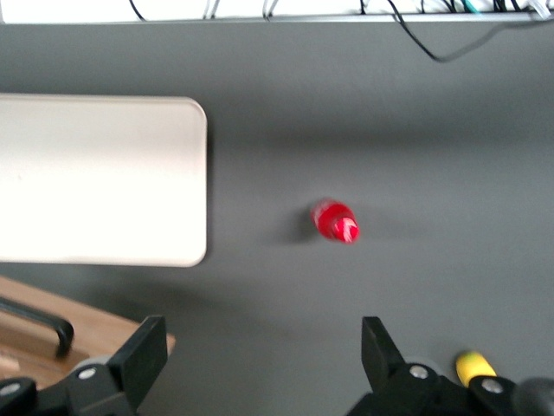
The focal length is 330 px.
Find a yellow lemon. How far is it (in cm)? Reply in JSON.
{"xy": [471, 367], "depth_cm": 55.0}
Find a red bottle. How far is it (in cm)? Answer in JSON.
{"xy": [337, 222], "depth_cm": 37.6}
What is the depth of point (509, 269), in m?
0.572
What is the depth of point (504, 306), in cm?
57.6
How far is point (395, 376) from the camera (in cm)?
9.5
